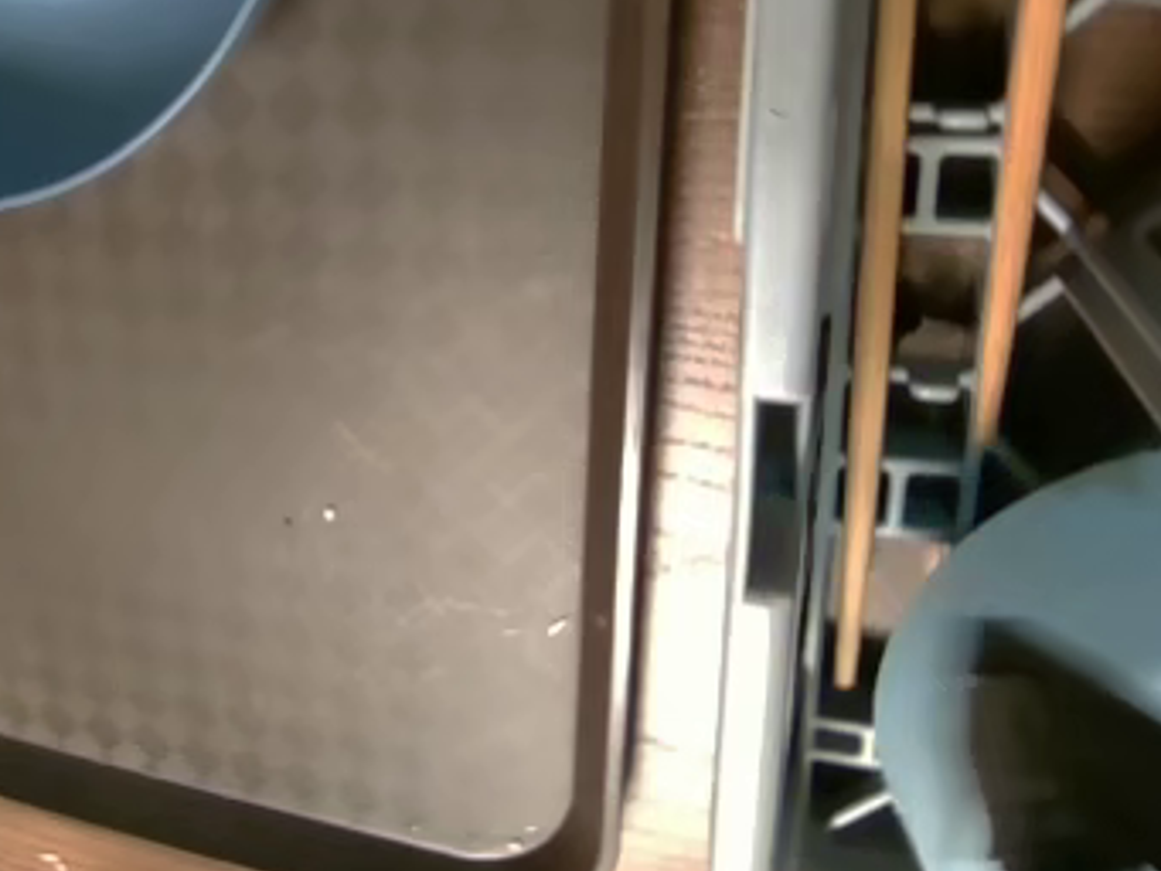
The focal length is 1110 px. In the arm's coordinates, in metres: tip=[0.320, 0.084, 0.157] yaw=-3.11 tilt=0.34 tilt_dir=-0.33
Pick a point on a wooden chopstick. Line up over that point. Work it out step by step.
Wooden chopstick: pixel (859, 488)
Going straight down, the gripper lands at: (667, 259)
Gap right in the image ≈ 0.045 m
Gap up in the image ≈ -0.044 m
Image right, in the arm's axes = (cos(yaw), sin(yaw)) = (cos(-3.11), sin(-3.11)) = (-1.000, -0.032)
Image up, in the arm's axes = (-sin(yaw), cos(yaw)) = (0.032, -1.000)
Move = gap right × image right + gap up × image up = 0.045 × (-1.000, -0.032) + (-0.044) × (0.032, -1.000) = (-0.046, 0.043) m
Goal = tip + move = (0.320, 0.084) + (-0.046, 0.043) = (0.274, 0.127) m
Distance to move = √((-0.046)² + 0.043²) = 0.063 m
Lined up before moving (within 0.02 m)? 0.063 ≥ 0.02, so no
